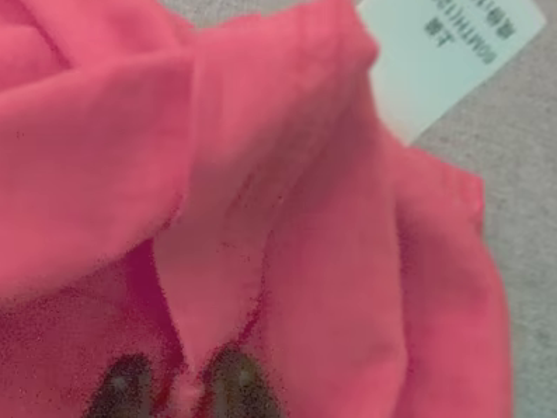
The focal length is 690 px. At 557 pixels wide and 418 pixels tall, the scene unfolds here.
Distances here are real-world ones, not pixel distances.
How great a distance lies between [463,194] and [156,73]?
79mm

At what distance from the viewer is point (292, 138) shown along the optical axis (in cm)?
9.0

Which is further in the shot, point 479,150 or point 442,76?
point 479,150

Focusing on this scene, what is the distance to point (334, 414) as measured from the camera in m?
0.093

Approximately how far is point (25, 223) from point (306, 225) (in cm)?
3.7

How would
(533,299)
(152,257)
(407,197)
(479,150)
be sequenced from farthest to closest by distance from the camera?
1. (479,150)
2. (533,299)
3. (407,197)
4. (152,257)

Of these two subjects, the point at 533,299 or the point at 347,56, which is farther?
the point at 533,299

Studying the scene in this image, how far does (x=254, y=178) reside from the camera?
91mm

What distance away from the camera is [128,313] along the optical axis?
9.3 cm

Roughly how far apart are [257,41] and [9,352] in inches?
1.95

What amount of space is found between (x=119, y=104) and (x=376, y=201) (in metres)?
0.036

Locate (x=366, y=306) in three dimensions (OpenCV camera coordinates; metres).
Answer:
(0.012, 0.013, 0.096)

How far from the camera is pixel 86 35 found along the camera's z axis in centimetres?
12.2

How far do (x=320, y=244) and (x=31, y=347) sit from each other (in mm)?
41

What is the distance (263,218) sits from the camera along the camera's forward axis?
9.3 centimetres

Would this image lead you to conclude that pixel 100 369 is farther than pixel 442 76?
No

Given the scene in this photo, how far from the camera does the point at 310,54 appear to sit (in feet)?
0.296

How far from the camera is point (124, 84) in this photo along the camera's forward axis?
8.6 cm

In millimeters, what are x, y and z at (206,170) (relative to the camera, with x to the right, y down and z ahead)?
(-9, -5, 85)

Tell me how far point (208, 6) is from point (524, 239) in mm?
99

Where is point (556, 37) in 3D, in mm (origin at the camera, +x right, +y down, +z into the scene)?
(81, -50, 230)

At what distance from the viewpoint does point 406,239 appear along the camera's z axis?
114 mm

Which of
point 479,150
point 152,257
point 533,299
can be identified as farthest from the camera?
point 479,150
